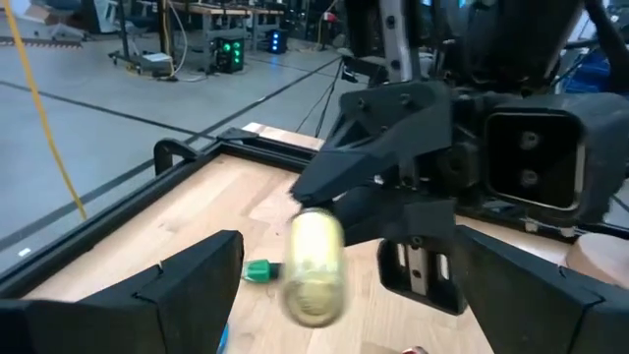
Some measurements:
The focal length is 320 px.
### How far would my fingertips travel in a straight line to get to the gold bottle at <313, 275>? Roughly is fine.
It measures 1 in.

